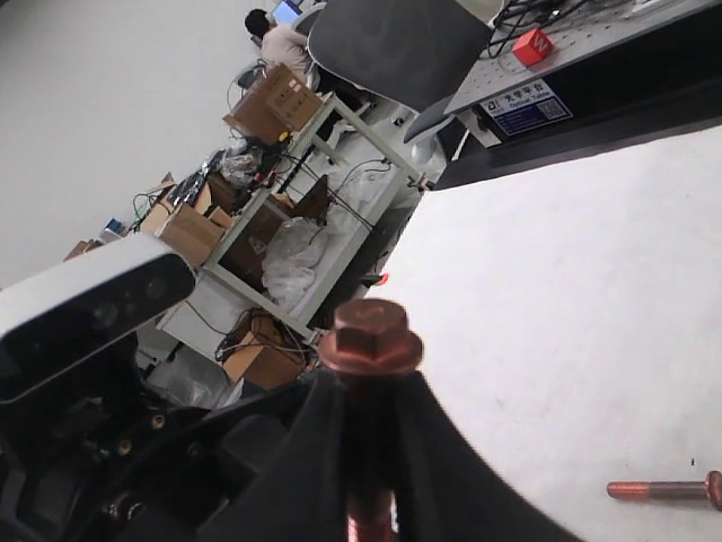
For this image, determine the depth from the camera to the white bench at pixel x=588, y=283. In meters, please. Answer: 0.467
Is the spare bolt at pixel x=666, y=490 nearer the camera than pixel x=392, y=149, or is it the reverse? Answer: spare bolt at pixel x=666, y=490
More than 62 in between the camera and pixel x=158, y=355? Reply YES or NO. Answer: YES
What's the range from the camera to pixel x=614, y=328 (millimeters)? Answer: 418
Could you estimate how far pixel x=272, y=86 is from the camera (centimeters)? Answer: 246.9
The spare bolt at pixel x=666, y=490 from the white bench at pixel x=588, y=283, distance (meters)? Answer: 0.187
